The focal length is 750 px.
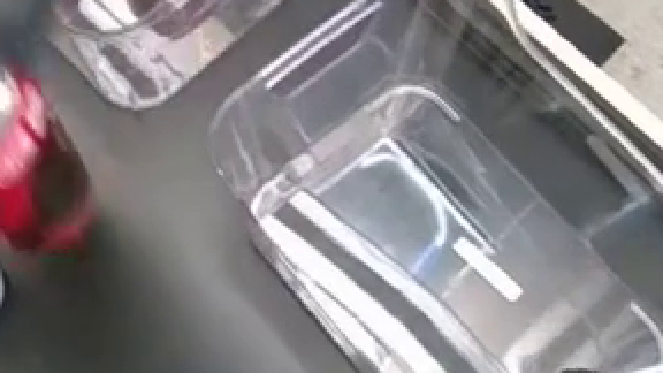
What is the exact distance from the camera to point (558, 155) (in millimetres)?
467

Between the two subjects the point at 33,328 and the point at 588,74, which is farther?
the point at 588,74

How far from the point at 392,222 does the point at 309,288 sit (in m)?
0.06

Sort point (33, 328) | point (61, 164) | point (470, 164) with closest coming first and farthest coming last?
point (61, 164)
point (33, 328)
point (470, 164)

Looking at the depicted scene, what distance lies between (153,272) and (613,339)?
0.861ft

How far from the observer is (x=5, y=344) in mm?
403

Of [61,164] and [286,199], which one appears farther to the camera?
[286,199]

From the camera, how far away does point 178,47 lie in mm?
428

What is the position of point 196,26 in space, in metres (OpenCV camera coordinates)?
(-0.076, -0.088, 0.423)

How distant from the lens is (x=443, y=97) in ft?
1.57

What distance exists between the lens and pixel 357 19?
0.38 m

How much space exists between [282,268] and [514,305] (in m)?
0.13

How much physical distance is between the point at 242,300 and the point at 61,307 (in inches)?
4.18

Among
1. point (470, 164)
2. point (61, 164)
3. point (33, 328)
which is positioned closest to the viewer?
point (61, 164)

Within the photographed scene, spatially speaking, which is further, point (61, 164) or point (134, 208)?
point (134, 208)

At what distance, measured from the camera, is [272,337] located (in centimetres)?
41.9

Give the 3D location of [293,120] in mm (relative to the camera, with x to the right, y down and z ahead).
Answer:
(-22, -35, 413)

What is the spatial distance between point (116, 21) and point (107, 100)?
54 millimetres

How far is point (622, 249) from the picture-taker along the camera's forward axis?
44.8cm

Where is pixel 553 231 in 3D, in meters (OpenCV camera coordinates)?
(0.127, 0.027, 0.451)

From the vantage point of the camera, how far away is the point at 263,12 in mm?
492

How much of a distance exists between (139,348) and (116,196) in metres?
0.09

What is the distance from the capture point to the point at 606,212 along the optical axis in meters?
0.46
